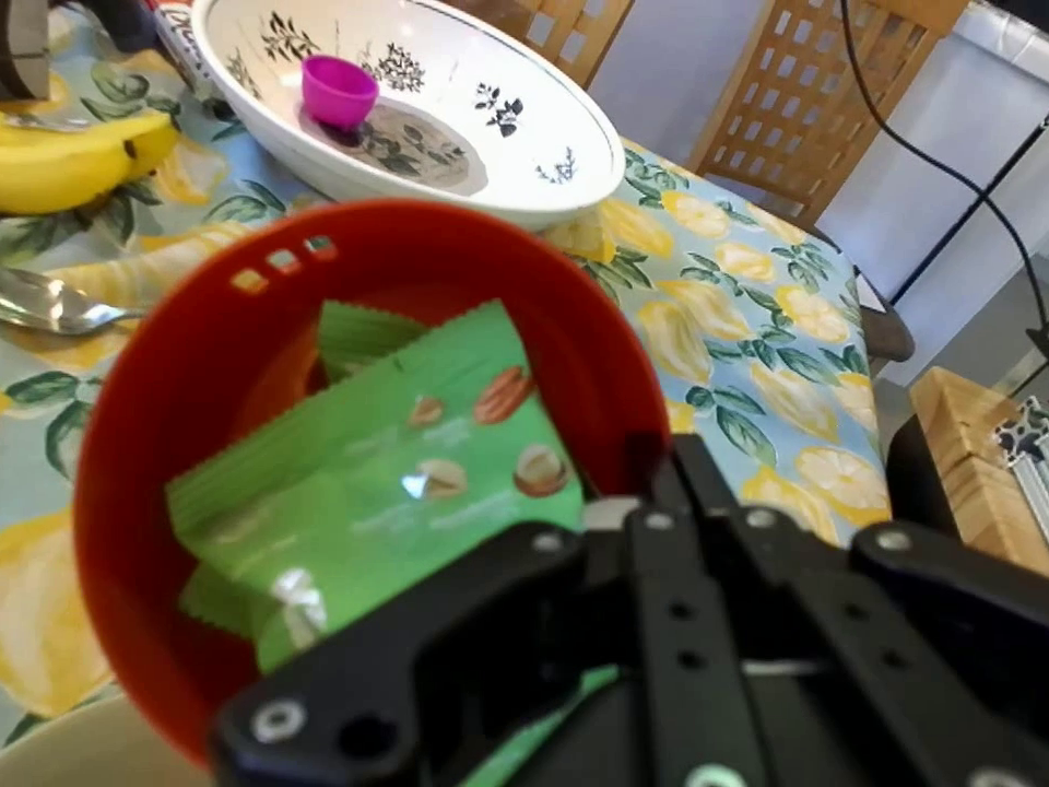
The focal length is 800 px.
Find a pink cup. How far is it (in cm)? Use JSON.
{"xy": [341, 91], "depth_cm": 58.9}
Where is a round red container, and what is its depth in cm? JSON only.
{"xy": [138, 460], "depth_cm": 15.8}
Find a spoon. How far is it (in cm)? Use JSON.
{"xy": [45, 303], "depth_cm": 38.4}
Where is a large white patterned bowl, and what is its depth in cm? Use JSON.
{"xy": [521, 108], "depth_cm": 71.9}
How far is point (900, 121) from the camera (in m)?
1.872
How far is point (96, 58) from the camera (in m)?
0.570
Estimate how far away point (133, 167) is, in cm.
43.9
